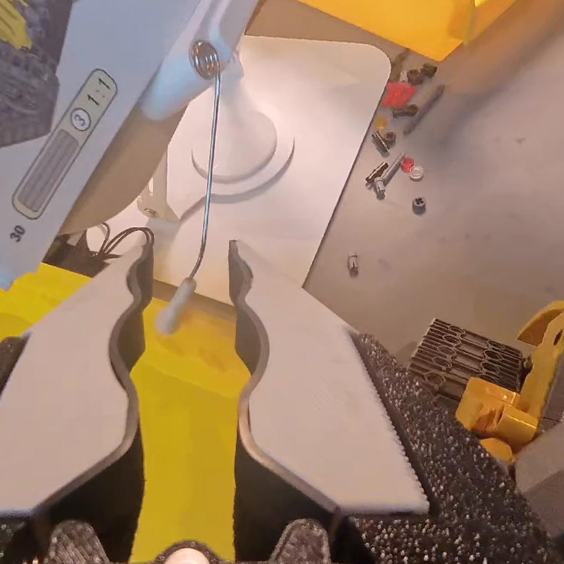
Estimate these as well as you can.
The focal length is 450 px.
the white stand near (301, 108) depth (from camera) ... 34.0 cm
distance from pixel (453, 262) to the white stand near (301, 108) ... 15.6 cm
sensor-to-pixel (282, 241) distance ... 29.5 cm
est. distance pixel (461, 136) to pixel (370, 91) ... 7.1 cm
greater camera distance (pixel (453, 262), pixel (24, 536)) ... Pixel (453, 262)
sensor-to-pixel (370, 91) distance ... 33.9 cm
distance from pixel (412, 165) to pixel (24, 536) ... 30.1 cm
pixel (461, 136) depth ... 31.6 cm
